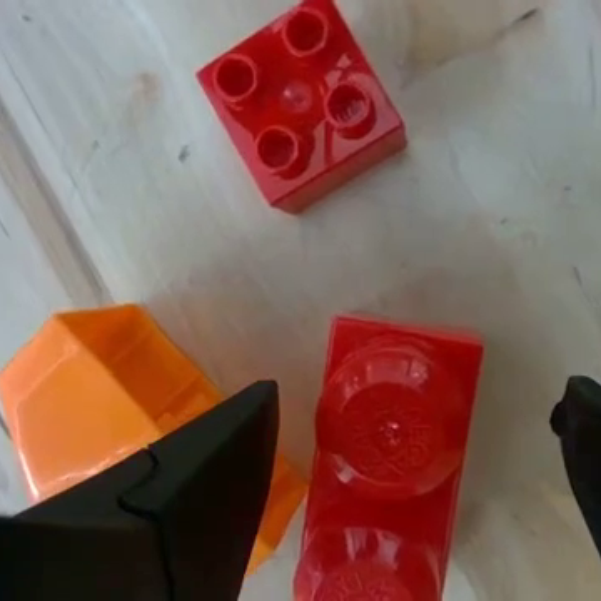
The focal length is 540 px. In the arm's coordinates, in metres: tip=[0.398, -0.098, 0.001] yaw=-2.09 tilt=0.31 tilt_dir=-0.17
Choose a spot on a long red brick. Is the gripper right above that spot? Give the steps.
Long red brick: at (389, 451)
Where the gripper would land: (418, 400)
Gap right in the picture ≈ -0.004 m
Gap up in the picture ≈ -0.005 m
Picture right, in the arm's axes = (cos(yaw), sin(yaw)) = (cos(-2.09), sin(-2.09)) = (-0.496, -0.868)
Picture up, in the arm's axes = (-sin(yaw), cos(yaw)) = (0.868, -0.496)
Move = gap right · picture right + gap up · picture up = -0.004 · (-0.496, -0.868) + (-0.005) · (0.868, -0.496) = (-0.002, 0.006) m
New position = tip + move = (0.398, -0.098) + (-0.002, 0.006) = (0.396, -0.092) m
Length of the move = √((-0.002)² + 0.006²) = 0.006 m
Lined up (within 0.02 m)? 0.006 < 0.02, so yes
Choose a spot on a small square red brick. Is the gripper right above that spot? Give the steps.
Small square red brick: at (301, 101)
Where the gripper would land: (418, 400)
Gap right in the picture ≈ -0.023 m
Gap up in the picture ≈ 0.060 m
Picture right, in the arm's axes = (cos(yaw), sin(yaw)) = (cos(-2.09), sin(-2.09)) = (-0.496, -0.868)
Picture up, in the arm's axes = (-sin(yaw), cos(yaw)) = (0.868, -0.496)
Move = gap right · picture right + gap up · picture up = -0.023 · (-0.496, -0.868) + 0.060 · (0.868, -0.496) = (0.063, -0.010) m
New position = tip + move = (0.398, -0.098) + (0.063, -0.010) = (0.461, -0.108) m
Length of the move = √(0.063² + (-0.010)²) = 0.064 m
Lined up (within 0.02 m)? 0.064 ≥ 0.02, so no
